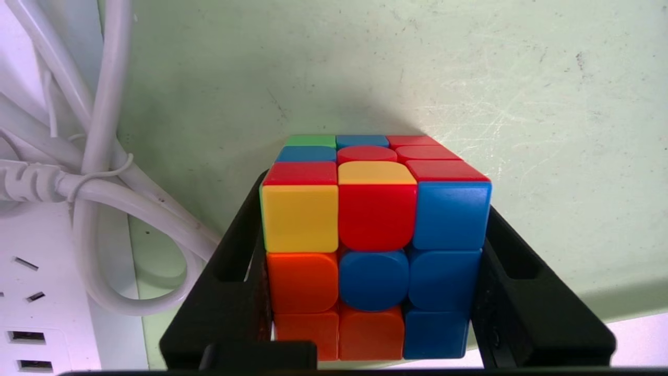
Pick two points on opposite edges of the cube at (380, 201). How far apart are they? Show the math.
True size ≈ 2.0 cm
Edge pixels: (338, 201), (416, 201)
Size in pixels = 416 - 338 = 78 px
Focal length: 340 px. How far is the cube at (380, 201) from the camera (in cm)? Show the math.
Distance from the camera = focal length × true size / size in pixels = 340 × 2.0 / 78 = 8.7 cm
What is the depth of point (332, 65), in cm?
12.1
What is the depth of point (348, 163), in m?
0.099
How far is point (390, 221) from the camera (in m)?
0.088
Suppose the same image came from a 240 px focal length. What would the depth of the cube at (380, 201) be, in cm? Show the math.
Distance from the camera = focal length × true size / size in pixels = 240 × 2.0 / 78 = 6.2 cm
